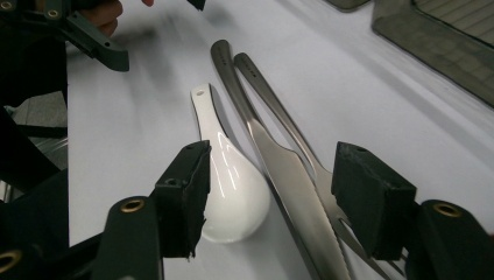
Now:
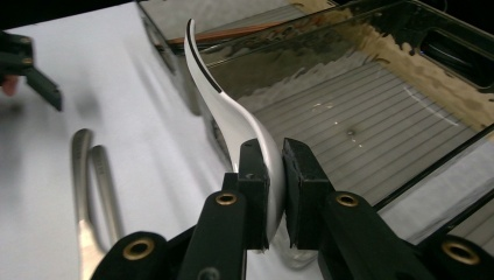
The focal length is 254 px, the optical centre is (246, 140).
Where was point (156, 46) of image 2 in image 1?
out of view
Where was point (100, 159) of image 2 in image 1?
[247, 64]
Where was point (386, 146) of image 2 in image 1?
out of view
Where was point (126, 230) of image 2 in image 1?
[302, 131]
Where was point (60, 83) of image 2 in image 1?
[182, 7]
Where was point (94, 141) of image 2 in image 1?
[234, 50]
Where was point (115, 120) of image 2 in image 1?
[251, 30]
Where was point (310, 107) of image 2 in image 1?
out of view
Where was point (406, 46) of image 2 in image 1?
out of view
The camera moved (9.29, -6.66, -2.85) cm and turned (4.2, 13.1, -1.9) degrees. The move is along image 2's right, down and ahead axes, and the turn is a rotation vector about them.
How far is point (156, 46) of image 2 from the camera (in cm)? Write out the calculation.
Same point in image 1: out of view, so can't triangulate
Estimated depth ~ 29.4 cm
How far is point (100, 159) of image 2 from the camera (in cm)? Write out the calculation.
Same point in image 1: (247, 64)
Lens distortion: small
Without the rotation = (247, 64) rotated by (-4.2, -13.1, 1.9) degrees = (191, 81)
Parallax in x = 191 - 100 = 91 px
Pixels from centre = 191 - 246 = -55 px
Depth = (focal length * move right - pixels from centre * move ahead) / parallax = (254 * 9.29 - (-55) * (-2.85)) / 91 = (2359.66 - 156.75) / 91 = 2202.91 / 91 = 24.2 cm
